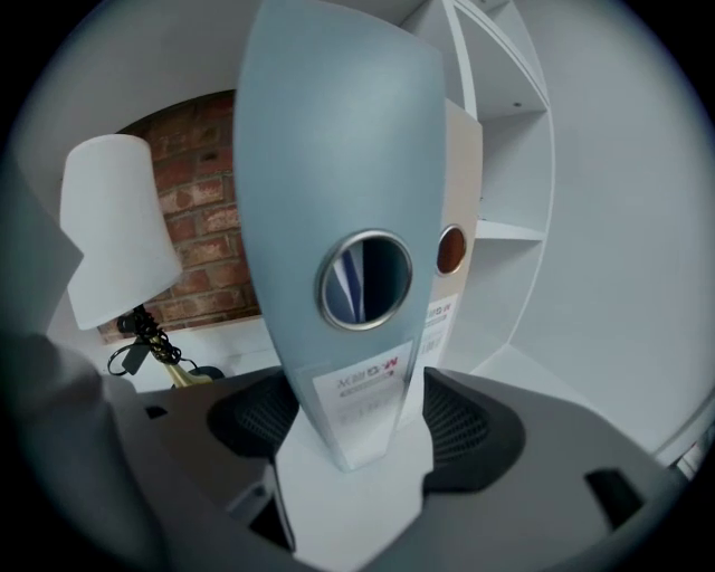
What's the depth to the spot at pixel (498, 227) (mm)?
~132 mm
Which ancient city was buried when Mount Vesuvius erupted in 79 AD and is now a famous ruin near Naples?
The city was Pompeii.
Which is at less depth: the spot at pixel (245, 366) or the tan binder seen at (456, 222)?
The tan binder seen at (456, 222)
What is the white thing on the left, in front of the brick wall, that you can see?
It is a lamp with a white shade.
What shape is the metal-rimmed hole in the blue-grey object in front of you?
Round, like a circle.
The spot at pixel (208, 335) is how far from the spot at pixel (304, 423) (mm)?
~258 mm
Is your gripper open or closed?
My gripper is open, with its two fingers spread apart.
Kindly provide the distance between the spot at pixel (266, 372) and the tan binder seen at (456, 222). In mm, please.
~122 mm
